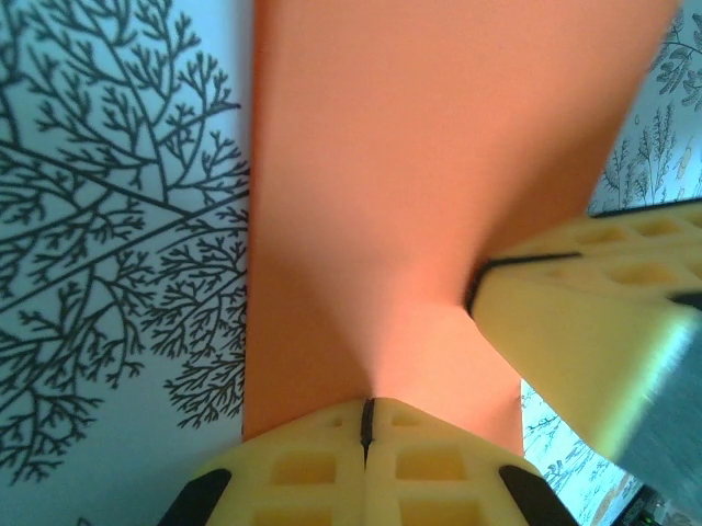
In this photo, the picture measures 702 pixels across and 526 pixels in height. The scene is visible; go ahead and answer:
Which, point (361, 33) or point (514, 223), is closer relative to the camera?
point (361, 33)

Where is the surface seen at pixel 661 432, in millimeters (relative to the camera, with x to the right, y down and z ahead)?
(55, 30, 76)

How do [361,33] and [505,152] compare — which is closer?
[361,33]

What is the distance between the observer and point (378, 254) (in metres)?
0.079

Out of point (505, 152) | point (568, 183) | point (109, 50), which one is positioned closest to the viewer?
point (109, 50)

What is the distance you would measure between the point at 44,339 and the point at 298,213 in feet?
0.120

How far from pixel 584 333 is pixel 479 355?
1.59 inches

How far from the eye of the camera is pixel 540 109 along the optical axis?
0.097 metres

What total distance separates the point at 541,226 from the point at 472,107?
4.6cm

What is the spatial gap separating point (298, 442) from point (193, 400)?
0.061 feet

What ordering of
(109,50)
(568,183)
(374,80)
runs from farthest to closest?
(568,183) → (374,80) → (109,50)

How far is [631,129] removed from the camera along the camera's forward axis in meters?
0.138

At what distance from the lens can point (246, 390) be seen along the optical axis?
0.071 m

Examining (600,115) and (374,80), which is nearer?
(374,80)

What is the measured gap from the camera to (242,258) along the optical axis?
0.208ft

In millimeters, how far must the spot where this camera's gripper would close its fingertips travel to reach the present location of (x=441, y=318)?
29

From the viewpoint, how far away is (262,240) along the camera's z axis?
0.064 meters

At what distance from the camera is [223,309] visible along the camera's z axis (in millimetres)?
64

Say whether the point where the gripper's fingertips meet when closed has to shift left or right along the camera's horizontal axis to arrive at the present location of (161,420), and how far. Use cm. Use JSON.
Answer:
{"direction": "left", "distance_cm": 3.1}

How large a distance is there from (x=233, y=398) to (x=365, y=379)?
30 millimetres

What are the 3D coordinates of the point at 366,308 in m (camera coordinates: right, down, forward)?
(0.002, 0.009, 0.082)

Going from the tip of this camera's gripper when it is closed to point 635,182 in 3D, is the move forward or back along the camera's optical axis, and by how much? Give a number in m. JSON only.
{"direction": "forward", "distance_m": 0.061}

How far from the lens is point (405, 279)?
0.087m

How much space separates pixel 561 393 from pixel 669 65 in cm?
12.6

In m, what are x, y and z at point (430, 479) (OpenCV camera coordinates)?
(0.013, 0.036, 0.071)

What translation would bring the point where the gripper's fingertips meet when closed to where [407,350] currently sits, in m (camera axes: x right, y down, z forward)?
(0.010, -0.015, 0.001)

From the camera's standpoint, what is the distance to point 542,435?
17.6 cm
